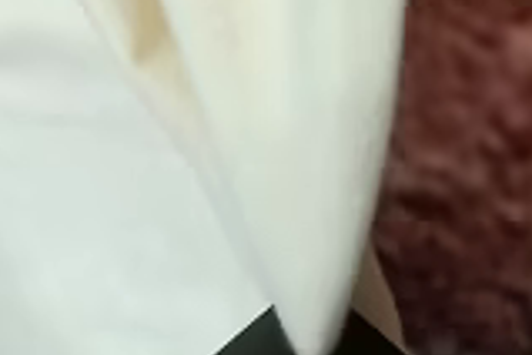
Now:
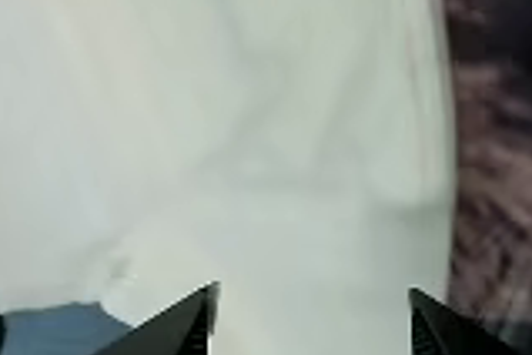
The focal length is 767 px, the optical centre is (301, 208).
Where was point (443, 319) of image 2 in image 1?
on the gripper
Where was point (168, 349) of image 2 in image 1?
on the gripper
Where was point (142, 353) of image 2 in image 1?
on the gripper
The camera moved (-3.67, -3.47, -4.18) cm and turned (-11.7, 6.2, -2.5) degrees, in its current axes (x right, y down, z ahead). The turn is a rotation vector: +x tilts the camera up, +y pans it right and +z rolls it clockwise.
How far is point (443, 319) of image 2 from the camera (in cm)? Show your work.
Same point in image 1: it moves with the camera, so can't triangulate
Depth by eye ≈ 17.5 cm
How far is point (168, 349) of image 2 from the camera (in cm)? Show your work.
Same point in image 1: it moves with the camera, so can't triangulate
Depth by eye ≈ 15.6 cm
